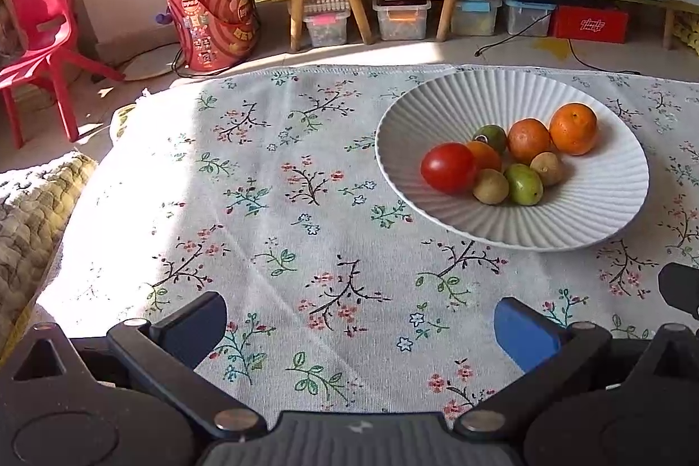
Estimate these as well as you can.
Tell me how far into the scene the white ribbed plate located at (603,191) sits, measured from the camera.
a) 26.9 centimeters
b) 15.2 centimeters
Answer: a
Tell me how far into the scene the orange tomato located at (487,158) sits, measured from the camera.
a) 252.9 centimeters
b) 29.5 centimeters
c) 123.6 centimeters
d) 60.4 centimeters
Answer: b
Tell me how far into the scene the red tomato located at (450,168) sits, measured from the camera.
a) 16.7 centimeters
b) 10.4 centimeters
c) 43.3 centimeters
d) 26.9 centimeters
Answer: d
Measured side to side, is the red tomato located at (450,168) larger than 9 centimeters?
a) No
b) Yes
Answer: a
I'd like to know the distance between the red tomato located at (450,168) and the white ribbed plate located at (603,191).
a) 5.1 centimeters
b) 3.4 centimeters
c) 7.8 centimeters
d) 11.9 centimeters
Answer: d
